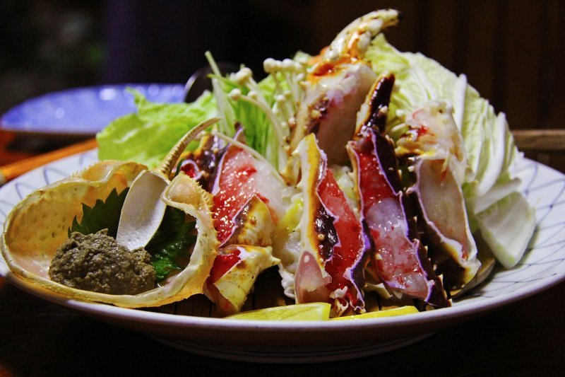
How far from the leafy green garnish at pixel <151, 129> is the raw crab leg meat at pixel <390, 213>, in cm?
22.3

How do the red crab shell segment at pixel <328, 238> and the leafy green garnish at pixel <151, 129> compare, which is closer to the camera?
red crab shell segment

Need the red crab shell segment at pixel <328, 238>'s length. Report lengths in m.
0.092

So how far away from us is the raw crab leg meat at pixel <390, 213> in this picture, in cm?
46.3

